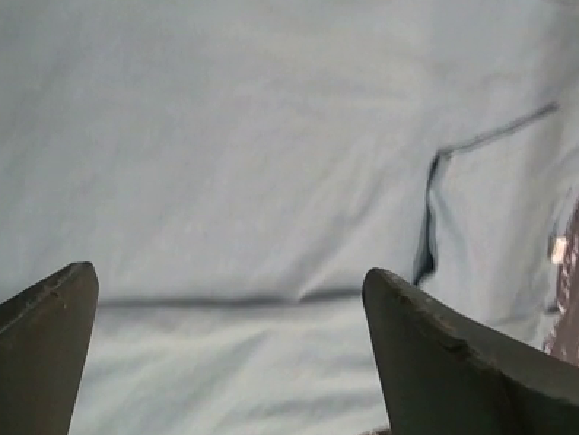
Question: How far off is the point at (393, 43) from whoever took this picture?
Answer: 36.2 centimetres

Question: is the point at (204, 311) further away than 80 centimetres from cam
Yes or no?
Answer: no

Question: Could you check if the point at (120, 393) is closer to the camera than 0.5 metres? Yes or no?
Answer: yes

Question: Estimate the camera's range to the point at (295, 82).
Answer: 31.5 centimetres

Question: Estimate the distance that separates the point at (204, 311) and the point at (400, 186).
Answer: 17.1 centimetres

